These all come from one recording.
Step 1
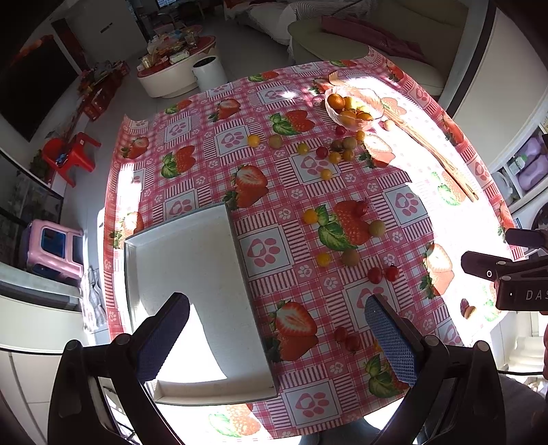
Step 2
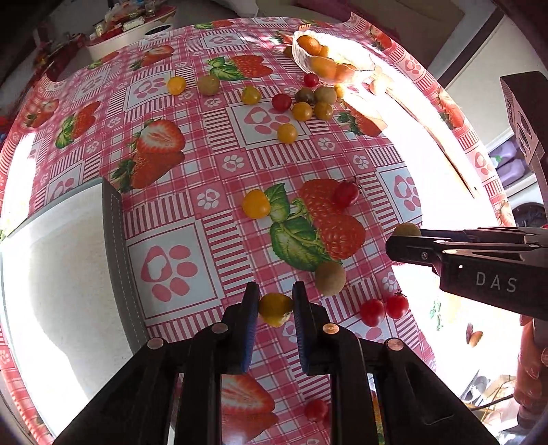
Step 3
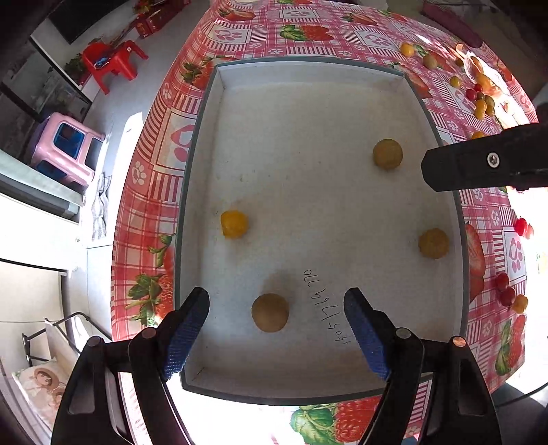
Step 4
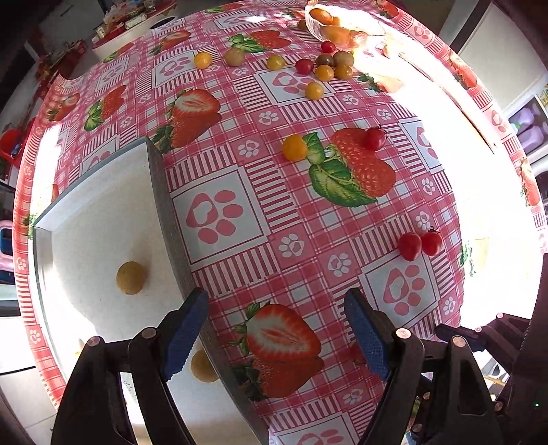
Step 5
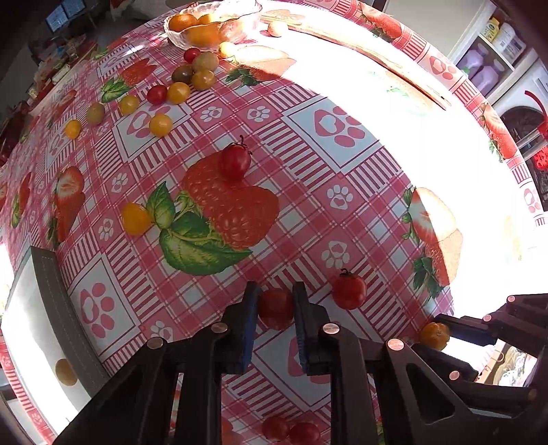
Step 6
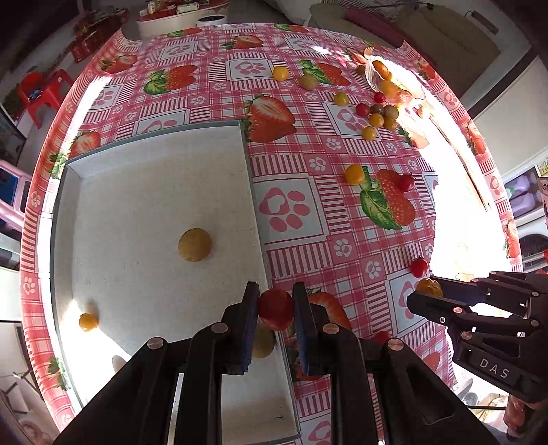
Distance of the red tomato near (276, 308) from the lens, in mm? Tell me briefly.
Somewhere near 108 millimetres.
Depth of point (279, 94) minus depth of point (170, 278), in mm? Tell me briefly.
That's about 81 millimetres.
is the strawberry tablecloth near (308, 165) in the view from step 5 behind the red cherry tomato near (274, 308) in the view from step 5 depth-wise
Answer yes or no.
Yes
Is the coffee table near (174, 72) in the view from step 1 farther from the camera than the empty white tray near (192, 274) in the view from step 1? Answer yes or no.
Yes
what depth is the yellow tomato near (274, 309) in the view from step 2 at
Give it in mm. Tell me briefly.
Maybe 113 millimetres.
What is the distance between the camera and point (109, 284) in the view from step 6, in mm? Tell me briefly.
Depth: 145 millimetres.
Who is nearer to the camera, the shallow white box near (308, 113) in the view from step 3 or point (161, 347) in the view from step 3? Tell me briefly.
Point (161, 347) in the view from step 3 is the nearer one.
